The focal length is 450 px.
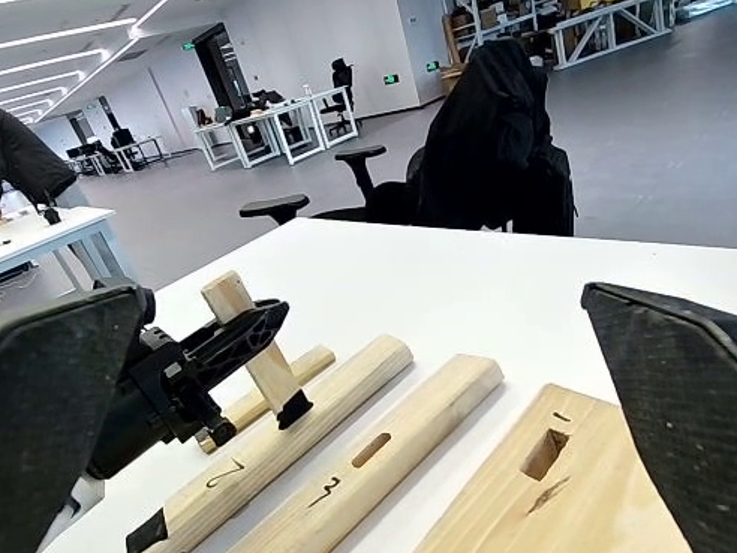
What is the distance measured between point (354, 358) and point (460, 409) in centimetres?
10.7

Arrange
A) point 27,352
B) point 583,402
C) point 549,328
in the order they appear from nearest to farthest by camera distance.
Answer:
1. point 27,352
2. point 583,402
3. point 549,328

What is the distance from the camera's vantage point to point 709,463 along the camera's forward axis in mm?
64

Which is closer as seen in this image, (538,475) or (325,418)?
(538,475)

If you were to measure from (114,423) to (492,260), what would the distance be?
15.14 inches

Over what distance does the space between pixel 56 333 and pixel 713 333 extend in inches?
3.70

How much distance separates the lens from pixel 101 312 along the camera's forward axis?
7.7 centimetres

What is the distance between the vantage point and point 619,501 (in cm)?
21.0

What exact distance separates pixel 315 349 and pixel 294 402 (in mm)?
98

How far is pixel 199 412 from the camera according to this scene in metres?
0.28

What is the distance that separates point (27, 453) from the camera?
0.204ft

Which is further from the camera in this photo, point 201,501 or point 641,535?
point 201,501

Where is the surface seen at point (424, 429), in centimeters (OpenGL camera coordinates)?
(3.6, -9.8, -29.3)

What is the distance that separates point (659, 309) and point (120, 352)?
9.2cm

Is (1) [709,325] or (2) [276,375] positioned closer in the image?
(1) [709,325]

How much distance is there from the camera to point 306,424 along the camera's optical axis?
0.34 meters

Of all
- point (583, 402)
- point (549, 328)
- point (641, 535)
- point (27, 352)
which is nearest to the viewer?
point (27, 352)

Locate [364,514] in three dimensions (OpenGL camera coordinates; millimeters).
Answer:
(-2, -141, -270)

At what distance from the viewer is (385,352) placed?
0.38 m

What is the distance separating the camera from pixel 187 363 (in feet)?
0.93

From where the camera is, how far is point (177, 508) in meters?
0.30

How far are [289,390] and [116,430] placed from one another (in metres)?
0.12

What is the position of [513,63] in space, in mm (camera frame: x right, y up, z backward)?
(367, 543, -1175)
